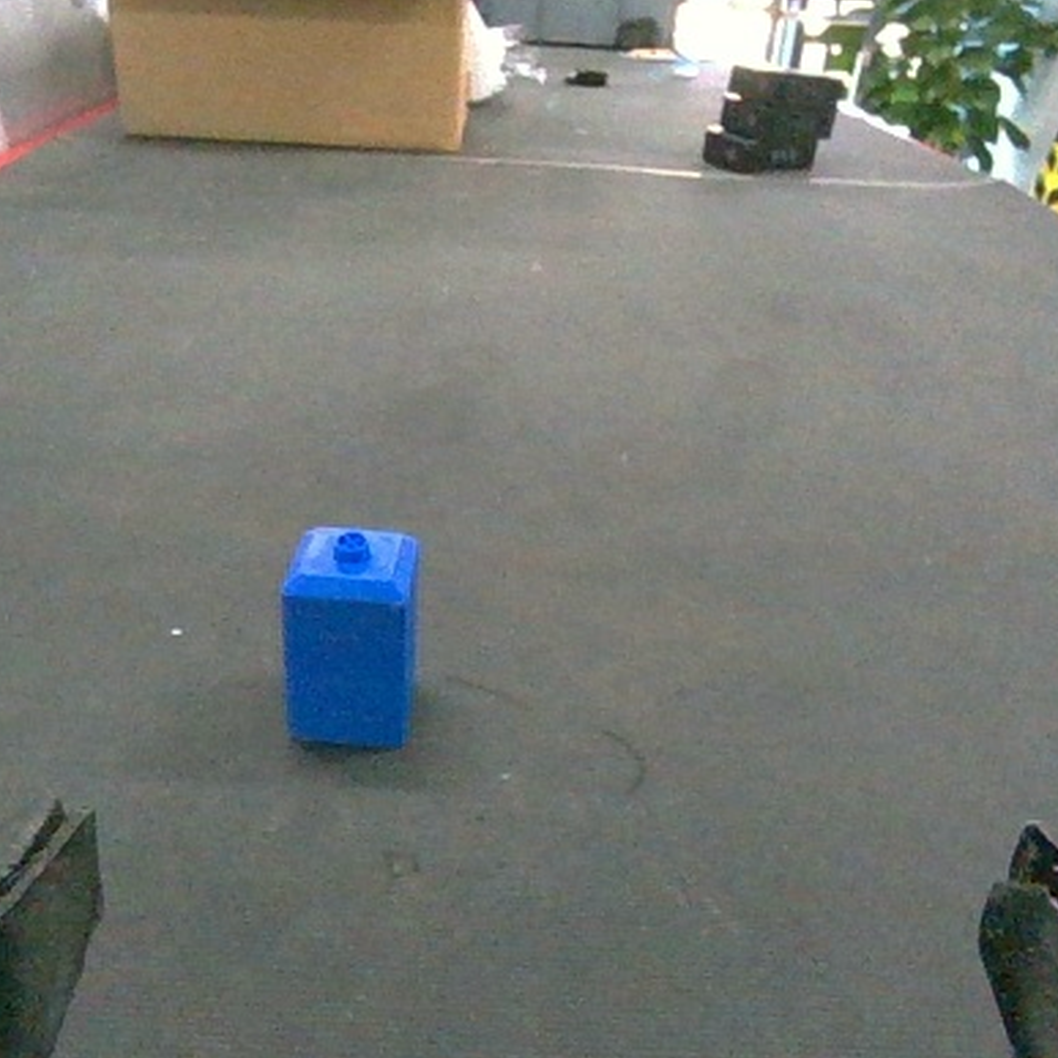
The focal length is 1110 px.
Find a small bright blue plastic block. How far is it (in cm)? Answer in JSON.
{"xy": [348, 597], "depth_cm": 39.1}
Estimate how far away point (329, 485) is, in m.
0.623
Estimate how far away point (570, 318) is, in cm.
90.4
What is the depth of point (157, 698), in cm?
44.7
